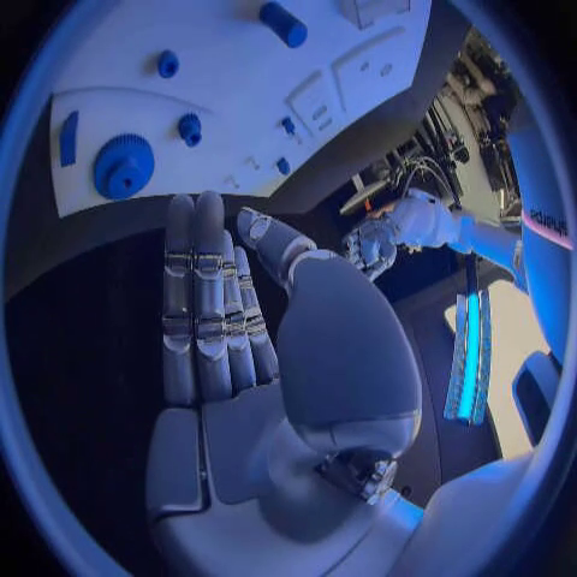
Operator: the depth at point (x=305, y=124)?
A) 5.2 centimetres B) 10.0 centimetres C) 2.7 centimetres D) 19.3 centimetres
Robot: D) 19.3 centimetres
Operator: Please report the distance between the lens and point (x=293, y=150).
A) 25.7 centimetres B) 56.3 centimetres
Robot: A) 25.7 centimetres
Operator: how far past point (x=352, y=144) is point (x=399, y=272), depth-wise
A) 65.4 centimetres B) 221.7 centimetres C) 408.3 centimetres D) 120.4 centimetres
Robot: B) 221.7 centimetres
